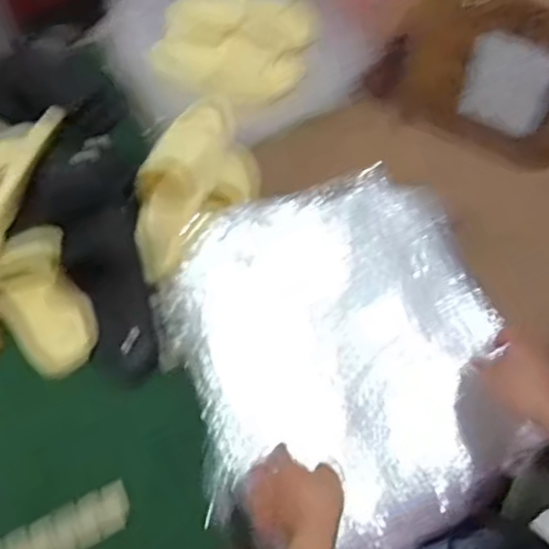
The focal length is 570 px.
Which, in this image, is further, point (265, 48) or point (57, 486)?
point (265, 48)

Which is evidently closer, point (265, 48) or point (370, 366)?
point (370, 366)

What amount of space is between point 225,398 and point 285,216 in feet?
0.822

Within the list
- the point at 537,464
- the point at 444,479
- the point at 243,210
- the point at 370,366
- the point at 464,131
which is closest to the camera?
the point at 537,464

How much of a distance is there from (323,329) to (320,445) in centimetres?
13.5

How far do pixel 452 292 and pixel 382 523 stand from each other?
28.1 centimetres

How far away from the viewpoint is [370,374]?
2.195ft

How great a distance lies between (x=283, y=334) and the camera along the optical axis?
0.683 metres

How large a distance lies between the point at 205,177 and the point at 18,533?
1.591ft

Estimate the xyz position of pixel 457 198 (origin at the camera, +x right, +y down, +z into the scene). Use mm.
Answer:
(277, -115, 855)

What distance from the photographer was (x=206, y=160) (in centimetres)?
75.0

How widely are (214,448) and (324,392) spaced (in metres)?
0.144

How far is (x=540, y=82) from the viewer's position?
27.33 inches

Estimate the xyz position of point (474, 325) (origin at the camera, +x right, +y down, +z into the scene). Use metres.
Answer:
(0.241, 0.062, 0.682)

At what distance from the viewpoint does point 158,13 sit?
0.957 meters

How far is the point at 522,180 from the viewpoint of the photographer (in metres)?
0.768

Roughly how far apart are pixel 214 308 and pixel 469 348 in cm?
30.6

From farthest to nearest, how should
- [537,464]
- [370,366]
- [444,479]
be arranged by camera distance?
[370,366] > [444,479] > [537,464]

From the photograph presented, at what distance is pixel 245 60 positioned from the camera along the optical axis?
88.7cm

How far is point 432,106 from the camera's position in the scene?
85.6cm

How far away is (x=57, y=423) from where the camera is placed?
0.702 metres

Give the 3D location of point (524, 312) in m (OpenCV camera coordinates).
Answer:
(0.357, 0.054, 0.803)
